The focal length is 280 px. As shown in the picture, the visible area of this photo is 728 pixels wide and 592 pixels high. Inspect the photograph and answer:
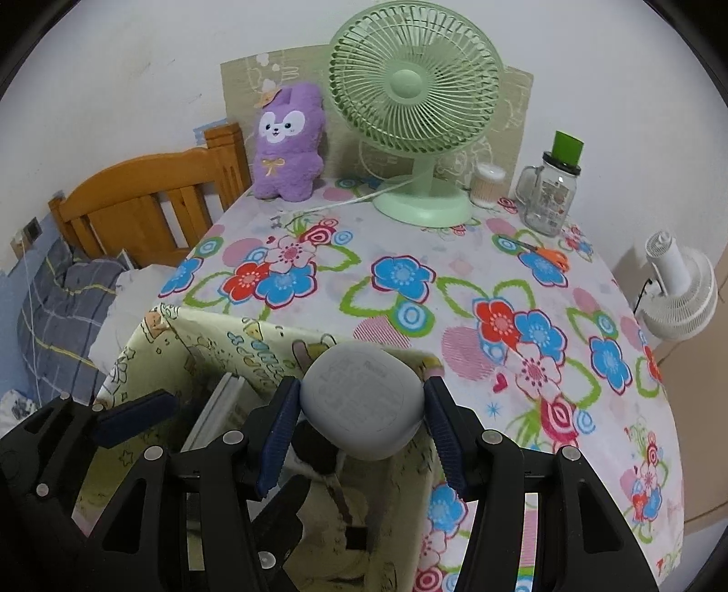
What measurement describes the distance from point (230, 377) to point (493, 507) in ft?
0.599

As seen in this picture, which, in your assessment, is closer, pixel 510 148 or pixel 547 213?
pixel 547 213

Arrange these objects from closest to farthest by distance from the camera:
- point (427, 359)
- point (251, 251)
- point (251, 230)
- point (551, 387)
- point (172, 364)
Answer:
1. point (427, 359)
2. point (172, 364)
3. point (551, 387)
4. point (251, 251)
5. point (251, 230)

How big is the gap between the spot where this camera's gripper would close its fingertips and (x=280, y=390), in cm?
4.2

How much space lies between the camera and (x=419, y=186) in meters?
0.420

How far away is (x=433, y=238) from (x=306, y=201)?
0.766ft

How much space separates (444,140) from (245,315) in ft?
1.018

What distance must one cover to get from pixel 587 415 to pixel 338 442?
0.262 meters

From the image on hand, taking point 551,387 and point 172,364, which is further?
point 551,387

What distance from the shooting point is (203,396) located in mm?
197

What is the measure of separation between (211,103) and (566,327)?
73.8 centimetres

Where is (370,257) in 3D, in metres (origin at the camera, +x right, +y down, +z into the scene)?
(0.011, -0.070, 0.352)

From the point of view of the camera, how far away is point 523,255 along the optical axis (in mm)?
366

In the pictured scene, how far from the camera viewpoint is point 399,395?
0.343ft

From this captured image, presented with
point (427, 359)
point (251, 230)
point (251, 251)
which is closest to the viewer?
point (427, 359)

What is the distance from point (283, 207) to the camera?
1.477ft

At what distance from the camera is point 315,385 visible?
112mm

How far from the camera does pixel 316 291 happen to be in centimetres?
31.2

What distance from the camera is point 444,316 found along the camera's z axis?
0.938ft

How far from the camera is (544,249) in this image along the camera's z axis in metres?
0.379

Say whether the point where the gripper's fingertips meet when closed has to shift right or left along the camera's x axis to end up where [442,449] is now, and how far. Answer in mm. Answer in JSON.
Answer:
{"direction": "right", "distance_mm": 27}

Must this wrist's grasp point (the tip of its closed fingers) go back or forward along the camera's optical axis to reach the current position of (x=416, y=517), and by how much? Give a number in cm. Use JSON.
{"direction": "back", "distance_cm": 3.9}

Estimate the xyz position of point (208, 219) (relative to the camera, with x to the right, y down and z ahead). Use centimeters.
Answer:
(-39.1, -23.6, 61.3)

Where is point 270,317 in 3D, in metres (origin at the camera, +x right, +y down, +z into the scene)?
(-0.096, 0.006, 0.285)

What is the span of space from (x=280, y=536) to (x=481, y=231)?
44.7cm

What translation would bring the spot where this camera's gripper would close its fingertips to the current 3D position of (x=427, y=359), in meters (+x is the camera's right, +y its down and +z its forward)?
(0.033, -0.012, 0.012)

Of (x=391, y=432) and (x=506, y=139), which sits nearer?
(x=391, y=432)
